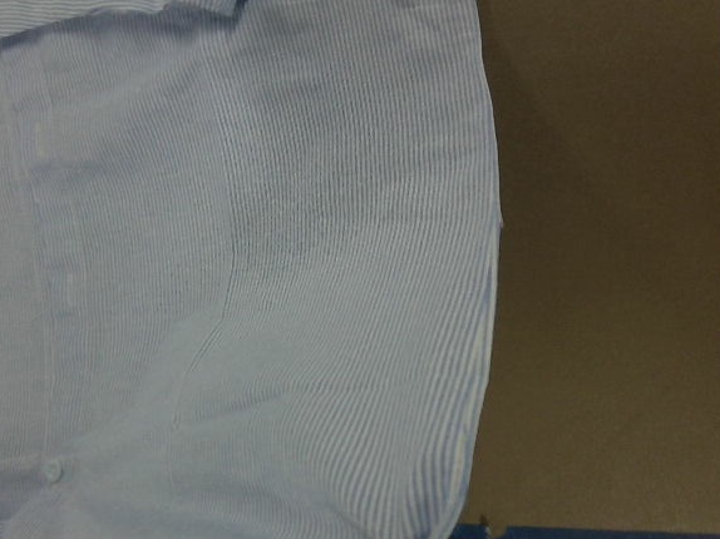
Would the surface at (364, 456) be farther from the viewpoint than the surface at (223, 214)? No
Would the surface at (289, 72) be farther from the viewpoint than the surface at (21, 268)? No
Tell me the distance from the camera to the surface at (486, 146). I need it in centimetres. Leave out the unit. 29
